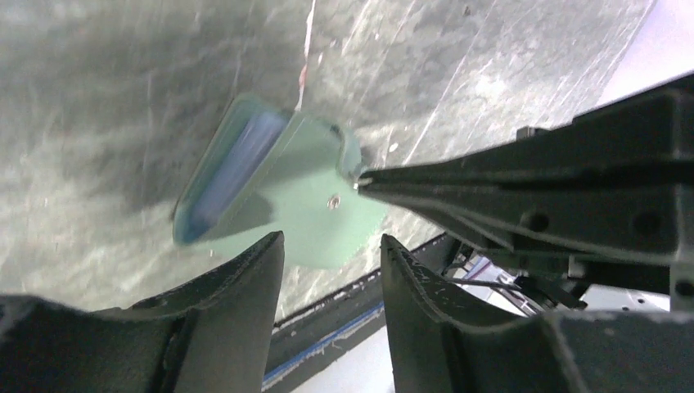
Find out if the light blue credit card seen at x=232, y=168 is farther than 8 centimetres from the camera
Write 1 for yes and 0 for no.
1
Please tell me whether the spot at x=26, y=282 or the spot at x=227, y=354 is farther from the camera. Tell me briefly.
Farther: the spot at x=26, y=282
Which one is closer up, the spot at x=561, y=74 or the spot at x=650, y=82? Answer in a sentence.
The closer one is the spot at x=561, y=74.
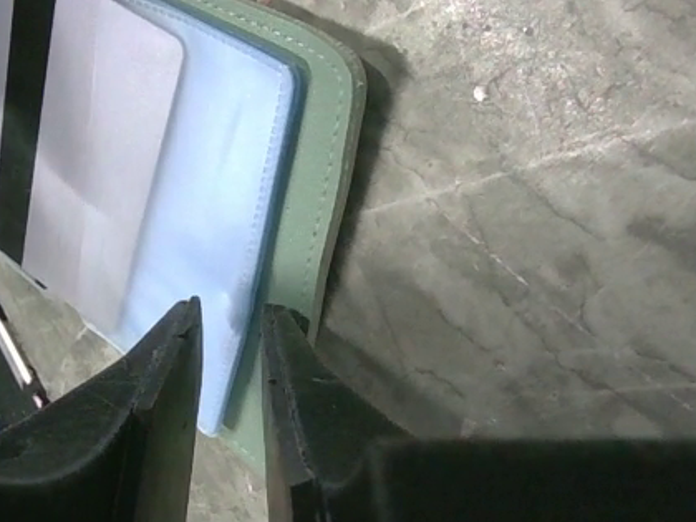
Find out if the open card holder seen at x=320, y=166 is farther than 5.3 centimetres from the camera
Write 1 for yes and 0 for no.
1
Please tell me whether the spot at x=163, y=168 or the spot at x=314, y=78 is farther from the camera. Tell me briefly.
Farther: the spot at x=163, y=168
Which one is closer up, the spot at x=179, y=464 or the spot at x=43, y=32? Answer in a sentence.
The closer one is the spot at x=179, y=464.
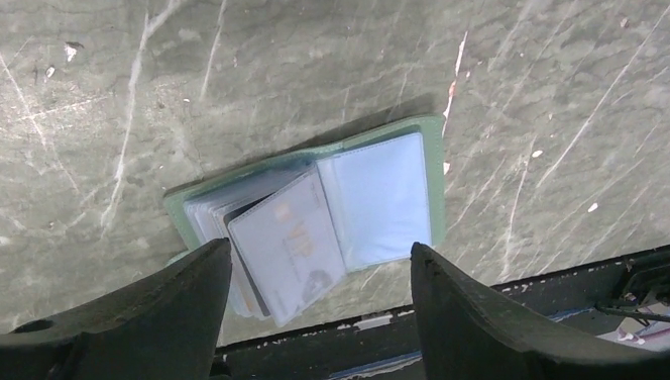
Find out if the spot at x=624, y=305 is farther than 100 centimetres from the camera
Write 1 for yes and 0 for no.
0
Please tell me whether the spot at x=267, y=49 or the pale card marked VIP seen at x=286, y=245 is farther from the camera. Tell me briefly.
Farther: the pale card marked VIP seen at x=286, y=245
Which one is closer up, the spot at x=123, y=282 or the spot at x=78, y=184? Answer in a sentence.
The closer one is the spot at x=78, y=184.
